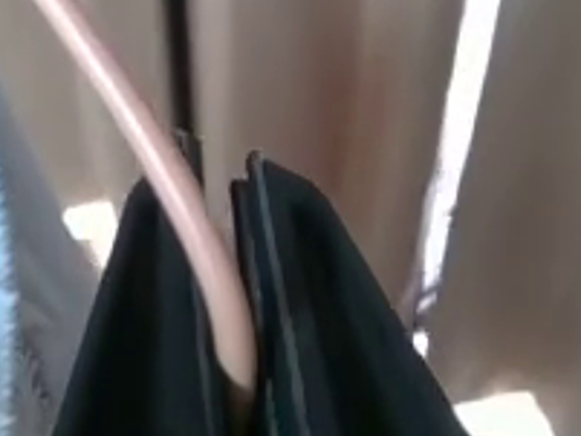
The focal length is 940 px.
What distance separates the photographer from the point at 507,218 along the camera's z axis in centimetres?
87.8

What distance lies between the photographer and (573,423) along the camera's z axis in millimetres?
1120

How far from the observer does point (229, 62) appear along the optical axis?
85.9 cm

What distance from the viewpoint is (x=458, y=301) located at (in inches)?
40.00

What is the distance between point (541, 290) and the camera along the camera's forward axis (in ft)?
3.16

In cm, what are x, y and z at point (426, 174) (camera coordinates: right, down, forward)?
(11.9, -3.9, 88.5)

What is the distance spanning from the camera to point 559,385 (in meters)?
1.08

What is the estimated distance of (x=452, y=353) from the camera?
110.7cm

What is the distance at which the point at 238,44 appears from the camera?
0.83 metres

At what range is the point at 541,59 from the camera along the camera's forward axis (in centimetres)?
72.1
